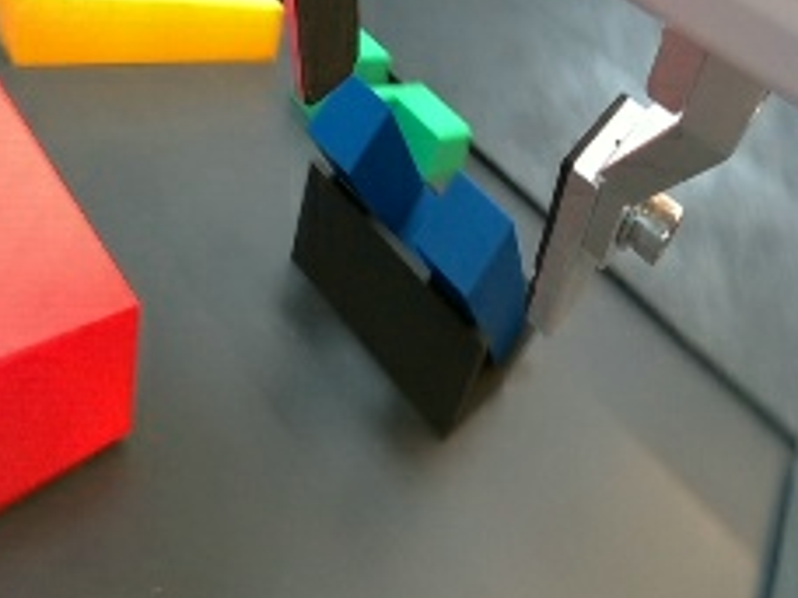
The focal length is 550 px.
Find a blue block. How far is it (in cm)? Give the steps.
Location: (358, 131)
Opposite edges: (344, 180), (397, 134)
Size in pixels = sqrt((397 - 344)^2 + (180 - 134)^2) = 70 px
Real size ≈ 3.1 cm
Distance from the camera = focal length * real size / size in pixels = 550 * 3.1 / 70 = 24.4 cm
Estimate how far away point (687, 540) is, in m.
0.281
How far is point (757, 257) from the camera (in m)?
0.407
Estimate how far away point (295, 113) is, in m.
0.429
